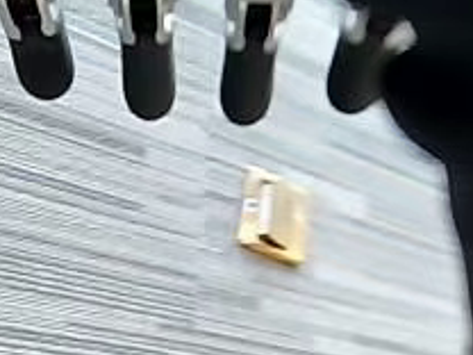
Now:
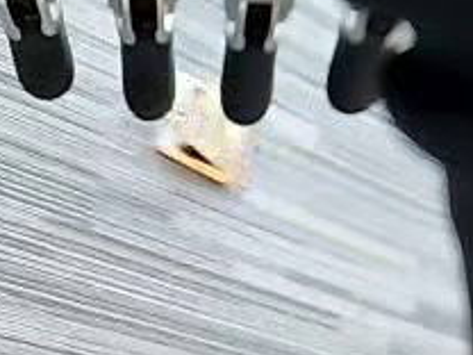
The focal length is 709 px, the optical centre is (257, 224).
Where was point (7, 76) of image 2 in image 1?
[115, 197]
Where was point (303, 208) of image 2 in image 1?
[363, 273]
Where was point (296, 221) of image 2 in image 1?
[359, 287]
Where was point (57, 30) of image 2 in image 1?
on the gripper
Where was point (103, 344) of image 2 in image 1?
out of view
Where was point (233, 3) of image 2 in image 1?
on the gripper
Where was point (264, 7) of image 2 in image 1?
on the gripper
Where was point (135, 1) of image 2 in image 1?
on the gripper
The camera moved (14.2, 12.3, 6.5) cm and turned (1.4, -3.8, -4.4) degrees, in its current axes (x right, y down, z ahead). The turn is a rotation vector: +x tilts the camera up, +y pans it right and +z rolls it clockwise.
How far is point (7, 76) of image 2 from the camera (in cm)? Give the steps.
Match in image 1: (115, 197)
Lens distortion: small
Corrected for the turn = (115, 197) rotated by (-1.4, 3.8, 4.4) degrees = (165, 206)
Disparity in x = 165 - 7 = 158 px
Pixels from centre = 165 - 257 = -92 px
Depth = (focal length * move right - pixels from centre * move ahead) / disparity = (709 * 14.2 - (-92) * 6.5) / 158 = (10067.8 - (-598)) / 158 = 10665.8 / 158 = 67.5 cm
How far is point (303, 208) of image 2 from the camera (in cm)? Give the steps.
Match in image 1: (363, 273)
Lens distortion: small
Corrected for the turn = (363, 273) rotated by (-1.4, 3.8, 4.4) degrees = (407, 301)
Disparity in x = 407 - 303 = 104 px
Pixels from centre = 407 - 257 = 150 px
Depth = (focal length * move right - pixels from centre * move ahead) / disparity = (709 * 14.2 - 150 * 6.5) / 104 = (10067.8 - 975) / 104 = 9092.8 / 104 = 87.4 cm
